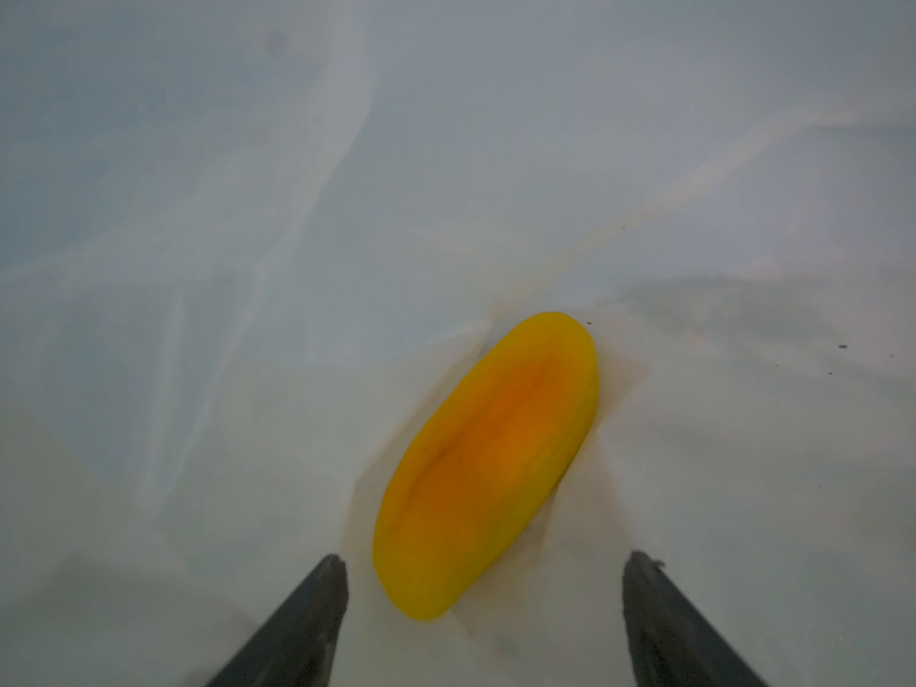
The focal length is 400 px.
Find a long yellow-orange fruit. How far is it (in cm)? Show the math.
Location: (485, 462)
Edges: (385, 588), (588, 334)
Apparent span = sqrt((588 - 385)**2 + (588 - 334)**2) = 325 px
Actual span ~ 13.1 cm
Distance from the camera = focal length * actual span / apparent span = 400 * 13.1 / 325 = 16.1 cm
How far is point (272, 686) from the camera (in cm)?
6.3
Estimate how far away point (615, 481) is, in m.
0.168
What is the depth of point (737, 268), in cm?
19.1
